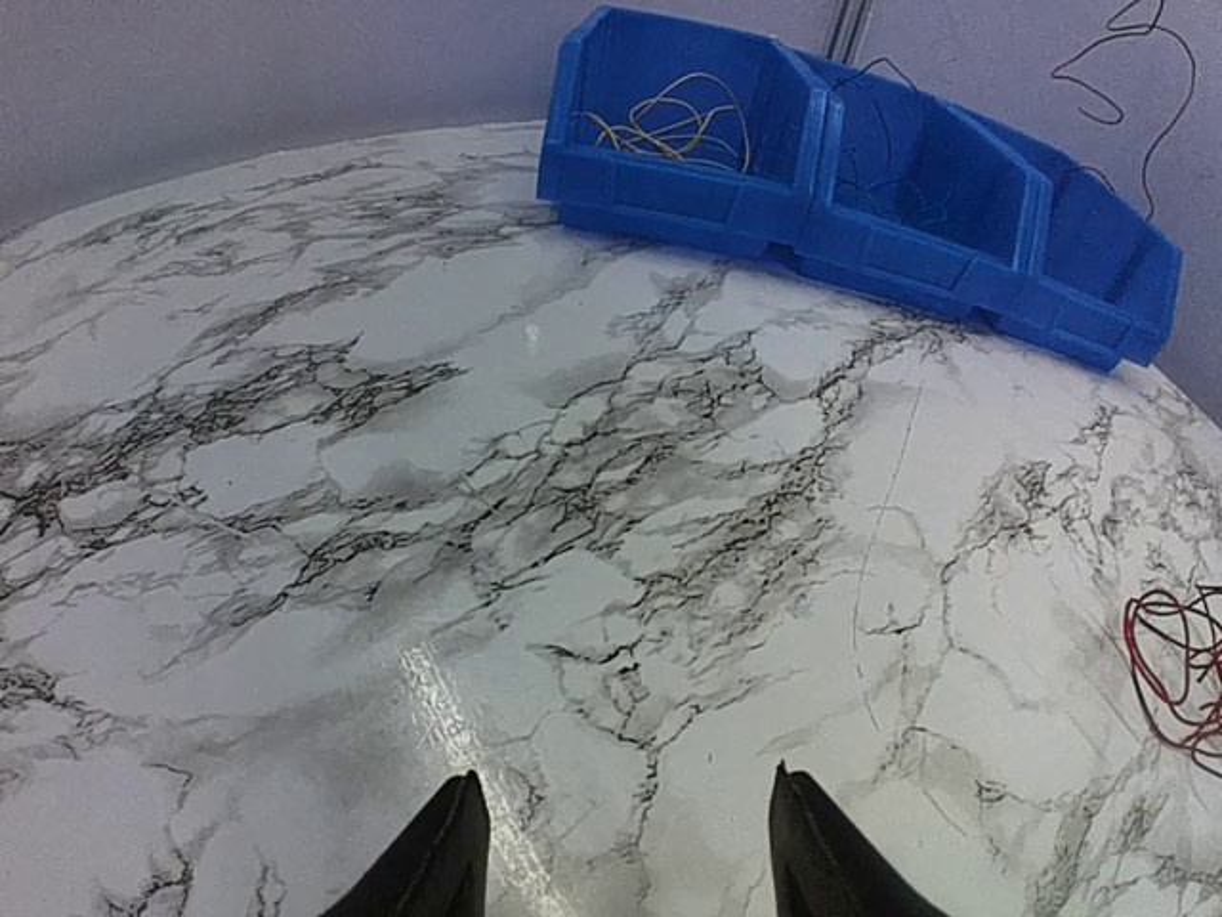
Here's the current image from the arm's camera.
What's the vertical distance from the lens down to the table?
180 mm

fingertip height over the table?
77 mm

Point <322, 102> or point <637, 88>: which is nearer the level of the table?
Point <322, 102>

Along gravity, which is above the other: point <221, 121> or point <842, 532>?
Point <221, 121>

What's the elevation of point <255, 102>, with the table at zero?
39 mm

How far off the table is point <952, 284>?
32 mm

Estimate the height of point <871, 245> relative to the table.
41 mm

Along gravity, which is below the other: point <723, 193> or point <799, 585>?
Point <799, 585>

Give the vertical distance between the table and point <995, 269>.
51 mm

